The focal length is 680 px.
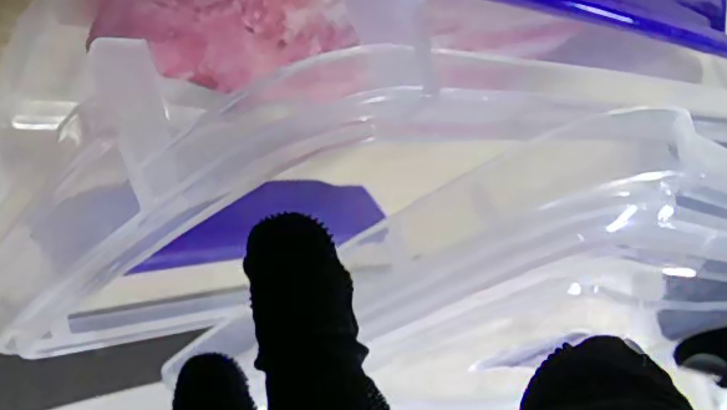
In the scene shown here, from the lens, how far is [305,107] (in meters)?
0.090

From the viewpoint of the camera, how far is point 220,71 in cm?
15.0

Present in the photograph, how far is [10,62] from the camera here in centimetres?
15.8

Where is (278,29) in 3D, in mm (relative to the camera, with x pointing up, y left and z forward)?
(36, 18, 144)

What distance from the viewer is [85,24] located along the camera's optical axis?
5.52 inches

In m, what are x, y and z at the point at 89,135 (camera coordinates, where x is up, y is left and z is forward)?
(0.011, 0.044, 0.105)

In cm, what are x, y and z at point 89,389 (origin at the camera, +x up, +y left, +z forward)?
(-13.1, 19.6, 45.4)

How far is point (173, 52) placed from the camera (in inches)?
5.62

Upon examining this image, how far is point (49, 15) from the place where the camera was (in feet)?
0.466

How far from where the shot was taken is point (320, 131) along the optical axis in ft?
0.300

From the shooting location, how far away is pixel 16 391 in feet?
1.373

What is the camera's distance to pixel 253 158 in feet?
0.302
